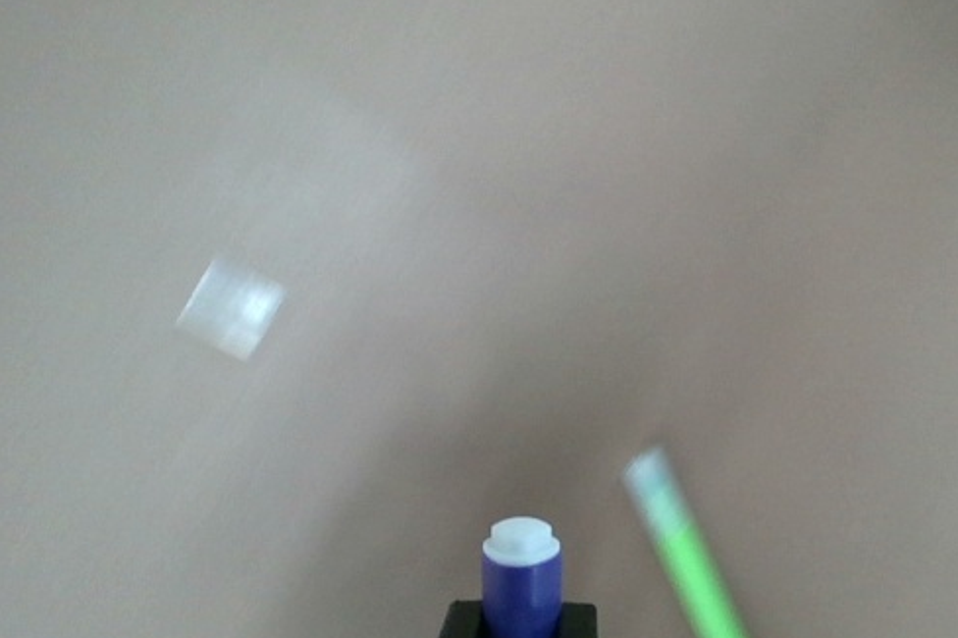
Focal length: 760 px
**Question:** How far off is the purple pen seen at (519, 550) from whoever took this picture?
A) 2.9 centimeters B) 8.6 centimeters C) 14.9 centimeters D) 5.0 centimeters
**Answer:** C)

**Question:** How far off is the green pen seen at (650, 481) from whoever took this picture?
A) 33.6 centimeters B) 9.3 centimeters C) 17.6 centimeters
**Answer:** A)

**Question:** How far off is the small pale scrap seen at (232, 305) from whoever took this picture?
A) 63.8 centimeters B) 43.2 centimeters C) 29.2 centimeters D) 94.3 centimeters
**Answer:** C)

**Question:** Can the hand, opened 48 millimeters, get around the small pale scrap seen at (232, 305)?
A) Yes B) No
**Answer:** A)

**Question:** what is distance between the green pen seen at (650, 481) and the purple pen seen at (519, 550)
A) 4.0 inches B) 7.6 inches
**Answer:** B)

